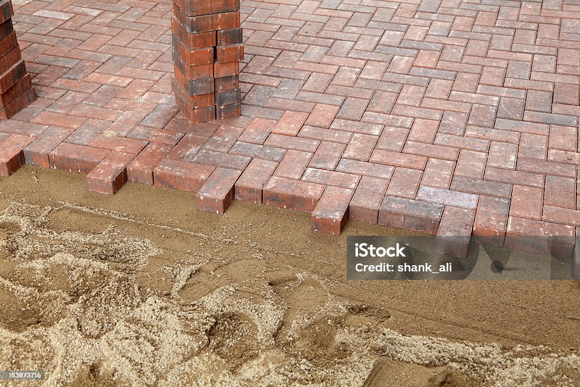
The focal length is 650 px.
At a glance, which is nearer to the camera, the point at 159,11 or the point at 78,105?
the point at 78,105

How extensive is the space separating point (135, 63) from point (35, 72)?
0.85 metres

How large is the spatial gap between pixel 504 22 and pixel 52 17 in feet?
15.1

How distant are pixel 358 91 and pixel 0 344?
3.33 m

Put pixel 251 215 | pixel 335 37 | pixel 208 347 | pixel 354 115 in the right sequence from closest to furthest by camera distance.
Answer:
pixel 208 347, pixel 251 215, pixel 354 115, pixel 335 37

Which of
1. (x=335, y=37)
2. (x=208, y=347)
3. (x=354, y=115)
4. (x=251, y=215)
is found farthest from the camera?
(x=335, y=37)

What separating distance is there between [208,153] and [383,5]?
340 centimetres

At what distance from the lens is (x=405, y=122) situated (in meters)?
4.96

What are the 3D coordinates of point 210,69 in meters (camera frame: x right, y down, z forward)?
(-0.57, -0.90, 4.72)

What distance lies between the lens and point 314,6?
7.00 m

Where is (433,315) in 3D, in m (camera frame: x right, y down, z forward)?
(0.75, 0.64, 3.43)

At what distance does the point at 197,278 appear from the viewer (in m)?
3.66

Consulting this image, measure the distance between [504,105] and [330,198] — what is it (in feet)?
6.30

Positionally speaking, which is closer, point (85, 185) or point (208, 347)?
point (208, 347)

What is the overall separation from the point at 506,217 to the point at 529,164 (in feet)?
2.22

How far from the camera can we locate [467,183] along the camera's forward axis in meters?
4.25

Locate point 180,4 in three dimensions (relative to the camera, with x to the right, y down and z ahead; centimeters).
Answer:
(-76, -132, 456)

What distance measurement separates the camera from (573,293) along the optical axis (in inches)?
141

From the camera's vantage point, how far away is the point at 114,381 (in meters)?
3.05

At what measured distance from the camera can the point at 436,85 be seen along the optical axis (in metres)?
5.46

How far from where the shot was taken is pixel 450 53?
6.00 meters

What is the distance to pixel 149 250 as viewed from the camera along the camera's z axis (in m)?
3.88

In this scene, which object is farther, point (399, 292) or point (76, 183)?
point (76, 183)
